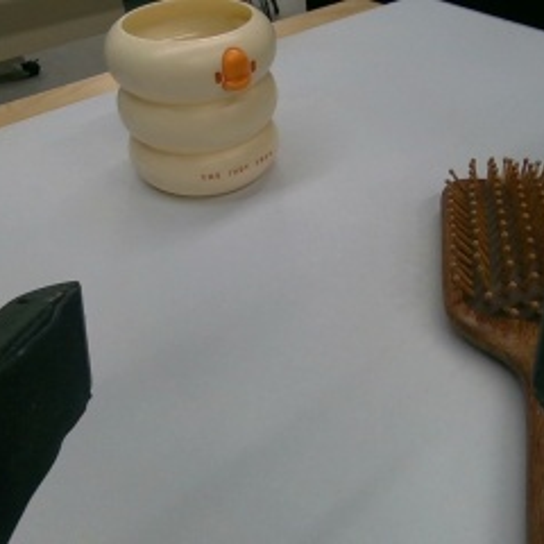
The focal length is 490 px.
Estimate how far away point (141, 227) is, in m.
0.304
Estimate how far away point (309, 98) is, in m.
0.421
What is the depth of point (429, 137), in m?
0.368
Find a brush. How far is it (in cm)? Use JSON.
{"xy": [524, 239], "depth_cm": 24.5}
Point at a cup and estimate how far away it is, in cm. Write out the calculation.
Pixel: (193, 96)
Endpoints: (119, 99), (276, 96)
Apparent size = sqrt((276 - 119)^2 + (99 - 96)^2) = 157 px
Physical size ≈ 9.5 cm
Depth = focal length * physical size / apparent size = 490 * 9.5 / 157 = 29.6 cm
